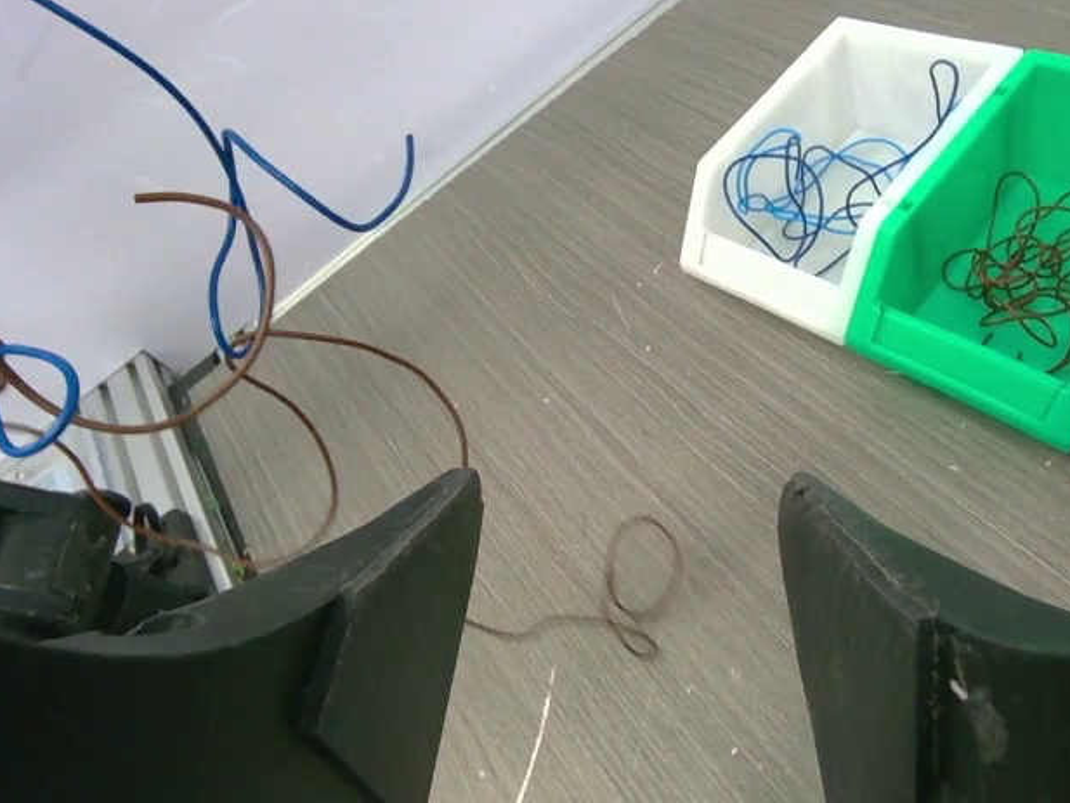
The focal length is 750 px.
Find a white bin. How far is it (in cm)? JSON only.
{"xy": [850, 96], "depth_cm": 49.4}
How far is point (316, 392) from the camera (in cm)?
56.6
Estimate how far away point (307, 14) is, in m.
0.604
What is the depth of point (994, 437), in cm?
37.4
